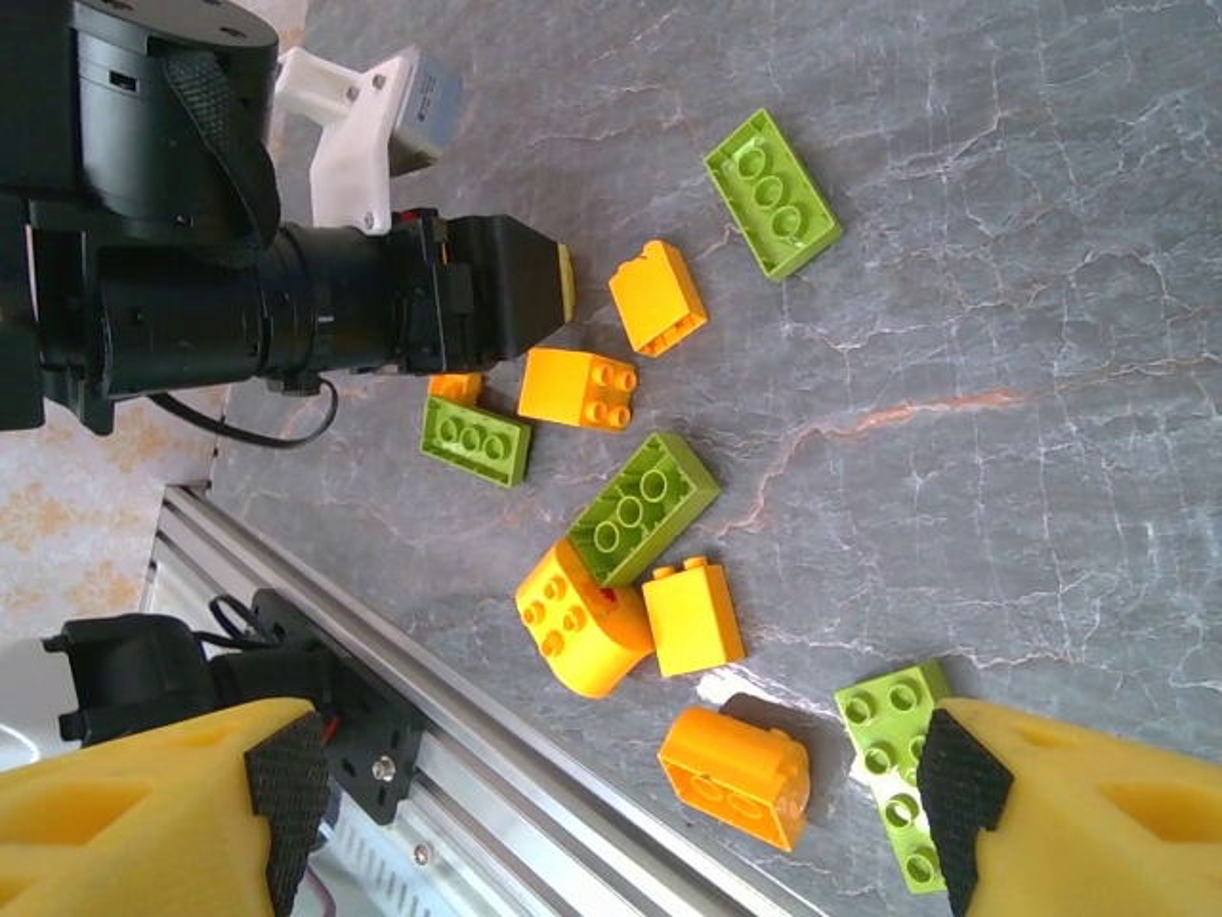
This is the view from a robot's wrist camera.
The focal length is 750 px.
Suppose a toss meant for the orange lego at <736, 772> hit the green brick at <485, 444> instead. Did it go wide to the left or right of the target, as seen by the camera?
A: left
B: right
A: left
If the lens is focused on the orange lego at <736, 772>, should I tell the photographer to turn the focus nearer or farther to sharpen the green brick at <485, 444>?
A: farther
B: nearer
A: farther
In the camera's image, would moving the green lego at <778, 209> straight to the right head it toward the green brick at <485, 444>?
A: yes
B: no
B: no
